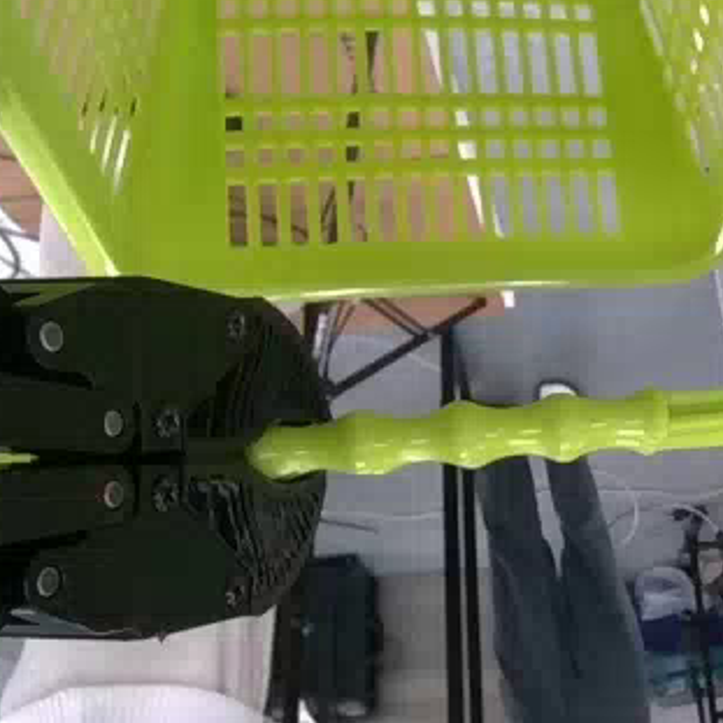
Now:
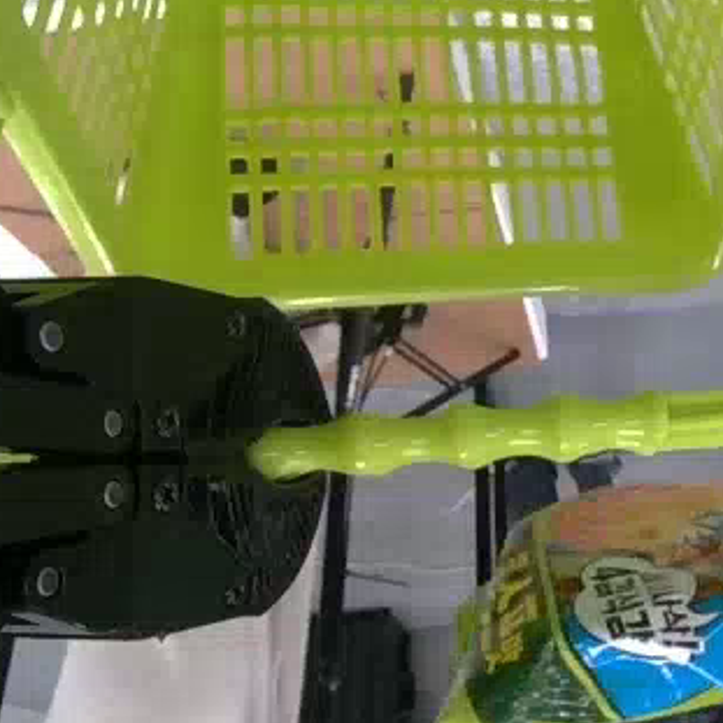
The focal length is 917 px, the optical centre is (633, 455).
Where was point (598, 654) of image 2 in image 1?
moved
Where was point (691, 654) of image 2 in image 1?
moved
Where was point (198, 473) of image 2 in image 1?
on the gripper
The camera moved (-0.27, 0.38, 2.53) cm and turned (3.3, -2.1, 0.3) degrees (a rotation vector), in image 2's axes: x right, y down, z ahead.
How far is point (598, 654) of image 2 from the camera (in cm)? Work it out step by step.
Match in image 1: it moved, so can't triangulate
Depth by eye ≈ 25.5 cm
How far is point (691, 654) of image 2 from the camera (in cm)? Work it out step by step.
Match in image 1: it moved, so can't triangulate
Depth by eye ≈ 25.4 cm
